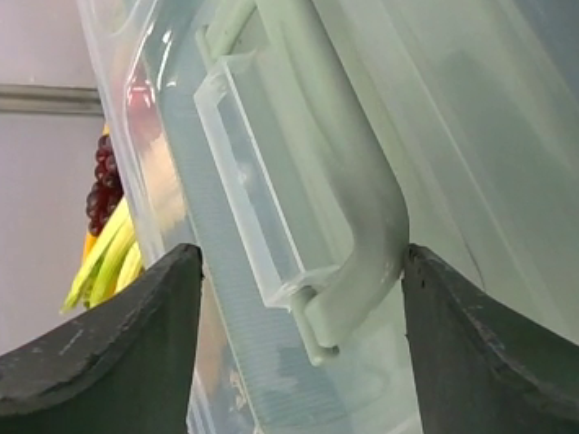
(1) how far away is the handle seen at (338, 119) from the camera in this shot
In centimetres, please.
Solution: 16.2 centimetres
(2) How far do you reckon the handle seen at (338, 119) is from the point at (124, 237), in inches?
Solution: 17.6 inches
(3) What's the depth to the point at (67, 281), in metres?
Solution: 0.824 metres
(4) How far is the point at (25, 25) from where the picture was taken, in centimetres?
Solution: 68.4 centimetres
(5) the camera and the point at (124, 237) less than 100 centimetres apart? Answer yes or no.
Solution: Yes
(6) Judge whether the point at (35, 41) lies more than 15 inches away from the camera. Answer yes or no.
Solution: Yes
